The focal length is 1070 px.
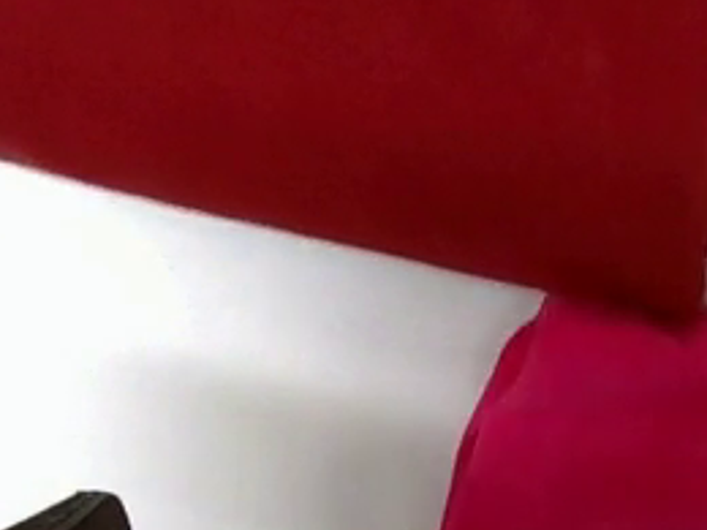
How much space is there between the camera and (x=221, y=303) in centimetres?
24.5

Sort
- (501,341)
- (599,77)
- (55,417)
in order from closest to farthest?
(599,77)
(501,341)
(55,417)

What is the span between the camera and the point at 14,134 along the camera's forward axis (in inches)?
9.49

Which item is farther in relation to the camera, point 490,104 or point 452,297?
point 452,297

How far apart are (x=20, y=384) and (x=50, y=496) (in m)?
0.029

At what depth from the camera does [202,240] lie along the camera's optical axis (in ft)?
0.804

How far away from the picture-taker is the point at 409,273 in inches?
9.01

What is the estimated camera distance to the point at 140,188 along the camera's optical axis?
240 millimetres

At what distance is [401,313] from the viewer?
0.230 metres

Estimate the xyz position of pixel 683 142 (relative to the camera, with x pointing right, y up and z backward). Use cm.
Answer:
(6.0, 2.2, -19.1)

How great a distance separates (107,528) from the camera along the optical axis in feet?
0.482

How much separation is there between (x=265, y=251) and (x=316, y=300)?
1.6cm

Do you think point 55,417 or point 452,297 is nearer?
point 452,297

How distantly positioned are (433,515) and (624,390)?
0.175 feet

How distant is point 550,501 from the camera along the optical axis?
0.219 metres

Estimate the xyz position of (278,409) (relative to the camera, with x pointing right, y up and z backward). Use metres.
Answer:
(-0.017, -0.033, -0.243)

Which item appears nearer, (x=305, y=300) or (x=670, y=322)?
(x=670, y=322)

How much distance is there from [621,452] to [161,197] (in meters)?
0.113

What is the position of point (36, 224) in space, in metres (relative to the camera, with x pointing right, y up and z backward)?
(-0.073, 0.009, -0.260)

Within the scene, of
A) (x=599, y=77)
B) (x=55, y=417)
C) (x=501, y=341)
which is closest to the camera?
(x=599, y=77)

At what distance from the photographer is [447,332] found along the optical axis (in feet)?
0.745

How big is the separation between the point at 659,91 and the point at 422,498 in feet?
0.332

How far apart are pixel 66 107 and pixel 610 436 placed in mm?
131
